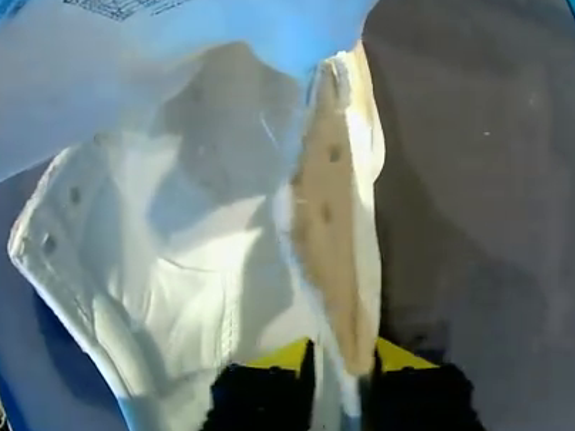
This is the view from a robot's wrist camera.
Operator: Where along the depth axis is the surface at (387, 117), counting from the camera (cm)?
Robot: 15.9
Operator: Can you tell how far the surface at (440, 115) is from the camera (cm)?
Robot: 15.6
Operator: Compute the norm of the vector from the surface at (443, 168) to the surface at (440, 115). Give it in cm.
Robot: 3.4
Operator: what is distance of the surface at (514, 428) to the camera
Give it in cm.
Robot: 12.3
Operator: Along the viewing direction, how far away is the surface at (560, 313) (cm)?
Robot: 12.9
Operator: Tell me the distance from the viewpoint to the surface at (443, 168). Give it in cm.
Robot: 15.2
